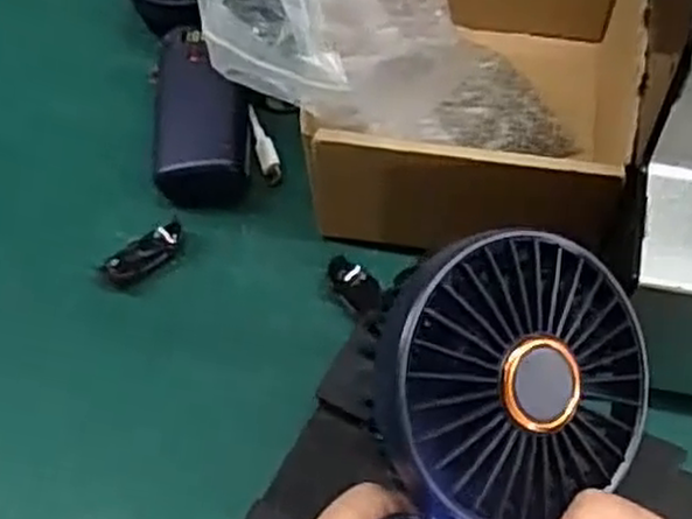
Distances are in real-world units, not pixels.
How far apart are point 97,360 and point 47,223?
0.092 metres

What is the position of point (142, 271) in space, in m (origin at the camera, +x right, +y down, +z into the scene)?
(-0.092, 0.006, 0.404)

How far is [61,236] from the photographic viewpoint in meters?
0.430

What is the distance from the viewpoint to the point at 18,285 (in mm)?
409

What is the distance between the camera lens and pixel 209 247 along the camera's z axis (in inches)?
16.50

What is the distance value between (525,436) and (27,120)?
0.357 m

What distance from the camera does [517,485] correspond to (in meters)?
0.239

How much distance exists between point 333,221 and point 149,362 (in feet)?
0.335

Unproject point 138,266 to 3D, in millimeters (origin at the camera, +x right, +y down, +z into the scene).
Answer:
(-95, 4, 404)

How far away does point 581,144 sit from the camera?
1.500 feet

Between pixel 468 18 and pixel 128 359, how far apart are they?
0.265 metres

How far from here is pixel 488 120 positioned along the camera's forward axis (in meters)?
0.430

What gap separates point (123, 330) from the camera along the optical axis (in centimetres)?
38.8

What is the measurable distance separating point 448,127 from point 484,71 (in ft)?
0.139

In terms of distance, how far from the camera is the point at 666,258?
31.2 centimetres

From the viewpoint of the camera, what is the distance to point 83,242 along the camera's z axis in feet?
1.393

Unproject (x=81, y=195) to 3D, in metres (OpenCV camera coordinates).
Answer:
(-0.132, -0.031, 0.446)
